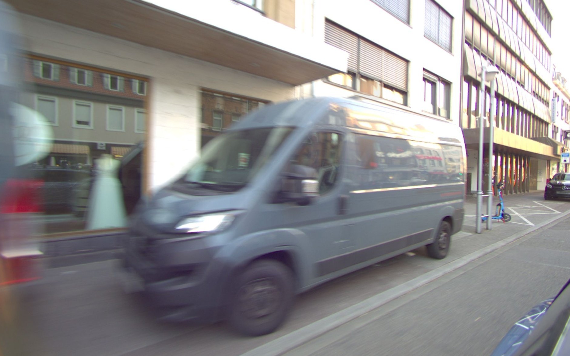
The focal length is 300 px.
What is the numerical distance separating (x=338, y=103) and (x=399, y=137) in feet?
4.16

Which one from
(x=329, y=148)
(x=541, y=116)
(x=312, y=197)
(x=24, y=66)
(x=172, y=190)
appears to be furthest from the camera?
(x=541, y=116)

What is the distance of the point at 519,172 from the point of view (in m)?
23.6

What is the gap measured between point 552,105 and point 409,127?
122ft

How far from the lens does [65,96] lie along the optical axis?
30.2ft

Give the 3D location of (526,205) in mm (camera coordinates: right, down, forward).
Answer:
(11721, 1286, 14789)

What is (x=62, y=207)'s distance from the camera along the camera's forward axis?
10232 mm

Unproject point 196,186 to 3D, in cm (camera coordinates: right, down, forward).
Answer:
(-100, 10, 342)

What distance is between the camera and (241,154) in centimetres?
332

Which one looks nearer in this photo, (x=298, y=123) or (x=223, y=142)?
(x=298, y=123)

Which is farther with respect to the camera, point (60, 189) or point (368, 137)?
point (60, 189)

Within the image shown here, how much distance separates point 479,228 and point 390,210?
535 centimetres

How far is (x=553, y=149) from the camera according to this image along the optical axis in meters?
23.8

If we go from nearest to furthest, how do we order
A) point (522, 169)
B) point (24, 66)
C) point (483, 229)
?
point (24, 66) → point (483, 229) → point (522, 169)

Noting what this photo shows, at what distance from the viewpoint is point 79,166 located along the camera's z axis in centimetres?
2635

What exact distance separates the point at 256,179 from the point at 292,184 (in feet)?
1.15

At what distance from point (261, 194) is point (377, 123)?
2.00 metres

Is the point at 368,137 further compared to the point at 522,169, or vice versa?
the point at 522,169

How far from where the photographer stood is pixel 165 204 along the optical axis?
9.73 feet

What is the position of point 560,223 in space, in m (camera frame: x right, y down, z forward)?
(8.81, 1.40, 9.76)

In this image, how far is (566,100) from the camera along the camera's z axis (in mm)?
35058

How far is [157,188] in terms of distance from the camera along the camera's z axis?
143 inches

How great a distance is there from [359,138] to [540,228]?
8.60 metres
